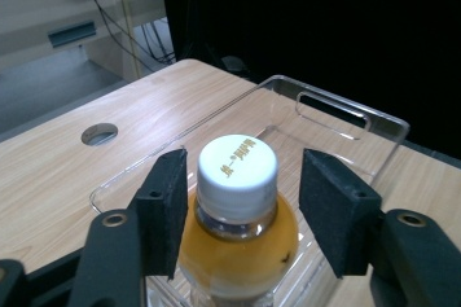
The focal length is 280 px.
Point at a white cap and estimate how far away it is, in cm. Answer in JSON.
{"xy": [236, 191], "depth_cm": 8.5}
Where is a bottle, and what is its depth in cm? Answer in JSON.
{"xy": [240, 238], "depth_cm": 9.4}
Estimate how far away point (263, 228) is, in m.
0.10
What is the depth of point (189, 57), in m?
1.41
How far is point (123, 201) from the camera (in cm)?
30.0
